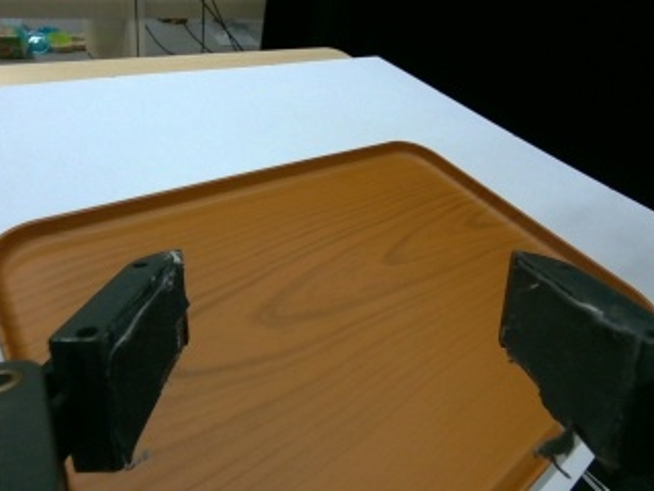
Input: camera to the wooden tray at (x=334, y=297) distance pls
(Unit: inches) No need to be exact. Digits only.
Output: 11
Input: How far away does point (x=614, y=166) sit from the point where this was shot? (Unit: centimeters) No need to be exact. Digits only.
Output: 79
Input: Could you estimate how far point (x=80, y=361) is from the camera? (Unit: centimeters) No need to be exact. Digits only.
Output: 6
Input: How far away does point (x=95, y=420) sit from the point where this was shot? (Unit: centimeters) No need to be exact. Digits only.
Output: 6
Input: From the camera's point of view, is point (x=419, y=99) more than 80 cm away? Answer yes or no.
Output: no
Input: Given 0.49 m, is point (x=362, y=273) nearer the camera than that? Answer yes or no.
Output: yes
